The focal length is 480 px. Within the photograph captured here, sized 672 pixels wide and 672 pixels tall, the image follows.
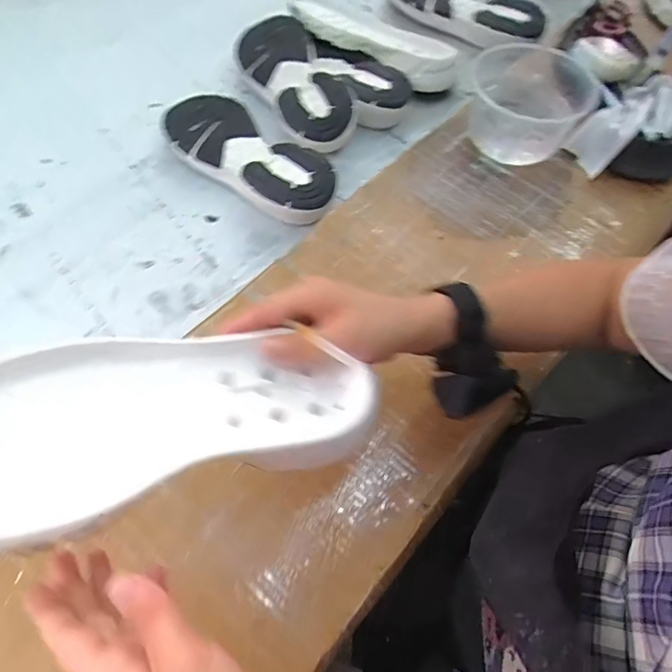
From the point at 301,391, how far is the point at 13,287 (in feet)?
1.263

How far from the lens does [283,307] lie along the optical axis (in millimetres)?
308

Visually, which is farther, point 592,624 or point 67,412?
point 592,624

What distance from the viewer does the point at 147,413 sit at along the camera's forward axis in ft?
0.877

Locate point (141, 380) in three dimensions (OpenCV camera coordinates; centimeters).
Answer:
(-11.0, 2.5, 27.2)

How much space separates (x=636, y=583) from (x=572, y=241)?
372mm

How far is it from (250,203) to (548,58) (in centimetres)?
38.8

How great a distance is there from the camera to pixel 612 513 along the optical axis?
13.15 inches

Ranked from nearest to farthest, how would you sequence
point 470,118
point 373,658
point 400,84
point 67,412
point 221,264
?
point 67,412, point 373,658, point 221,264, point 470,118, point 400,84

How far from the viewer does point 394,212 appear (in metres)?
0.524

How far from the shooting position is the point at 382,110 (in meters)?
0.609

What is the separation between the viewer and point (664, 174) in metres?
0.541

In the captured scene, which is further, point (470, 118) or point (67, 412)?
point (470, 118)

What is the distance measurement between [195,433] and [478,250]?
34.6 centimetres

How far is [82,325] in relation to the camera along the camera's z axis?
487 mm

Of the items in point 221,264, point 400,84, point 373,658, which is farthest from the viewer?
point 400,84

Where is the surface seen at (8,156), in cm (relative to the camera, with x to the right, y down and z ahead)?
(-39.9, -21.9, 58.7)

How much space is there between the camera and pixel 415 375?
426 millimetres

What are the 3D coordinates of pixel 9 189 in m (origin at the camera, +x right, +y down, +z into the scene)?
(-0.382, -0.172, 0.564)

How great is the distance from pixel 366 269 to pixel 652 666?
0.363m

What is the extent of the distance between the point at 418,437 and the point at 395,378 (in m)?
0.053

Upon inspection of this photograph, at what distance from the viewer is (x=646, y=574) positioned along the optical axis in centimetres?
22.2

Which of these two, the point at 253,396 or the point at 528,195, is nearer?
the point at 253,396
